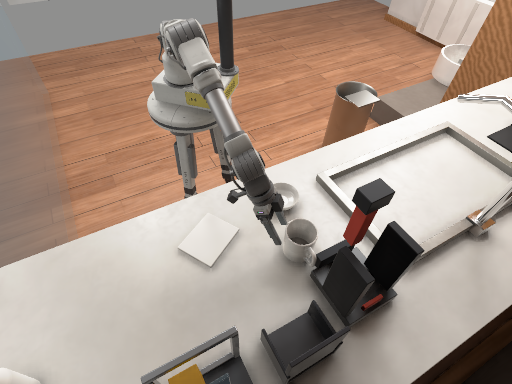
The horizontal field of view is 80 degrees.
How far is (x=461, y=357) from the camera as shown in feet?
5.138

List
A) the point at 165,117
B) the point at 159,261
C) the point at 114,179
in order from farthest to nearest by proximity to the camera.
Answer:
the point at 114,179, the point at 165,117, the point at 159,261

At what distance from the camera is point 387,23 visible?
4.540 meters

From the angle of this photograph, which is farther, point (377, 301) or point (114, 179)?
point (114, 179)

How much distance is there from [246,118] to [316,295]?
2331 mm

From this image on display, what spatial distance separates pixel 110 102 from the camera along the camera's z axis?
119.26 inches

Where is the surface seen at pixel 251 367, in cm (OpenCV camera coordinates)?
(-1.0, 39.9, 69.8)

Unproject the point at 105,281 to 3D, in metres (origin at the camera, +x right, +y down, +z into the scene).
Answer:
(-0.403, 0.240, 0.822)

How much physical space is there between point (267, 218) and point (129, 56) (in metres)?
3.691

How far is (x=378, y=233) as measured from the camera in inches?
35.83

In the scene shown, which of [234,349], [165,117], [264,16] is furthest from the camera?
[264,16]

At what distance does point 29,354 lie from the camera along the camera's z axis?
70.3 centimetres

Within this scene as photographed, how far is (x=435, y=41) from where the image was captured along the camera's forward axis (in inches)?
160.47

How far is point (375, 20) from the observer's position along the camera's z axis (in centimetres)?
460.4

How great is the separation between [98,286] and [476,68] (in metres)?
2.636

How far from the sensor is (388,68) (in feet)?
11.927

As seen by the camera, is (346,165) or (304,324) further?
(346,165)

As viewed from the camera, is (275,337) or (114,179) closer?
(275,337)

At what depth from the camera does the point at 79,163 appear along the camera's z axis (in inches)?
96.96

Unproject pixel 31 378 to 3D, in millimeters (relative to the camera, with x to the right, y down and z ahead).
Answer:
(-470, 390, 642)

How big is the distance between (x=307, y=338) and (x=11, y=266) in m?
0.816

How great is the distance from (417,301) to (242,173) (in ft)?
1.899

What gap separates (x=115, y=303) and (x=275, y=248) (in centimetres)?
44.9
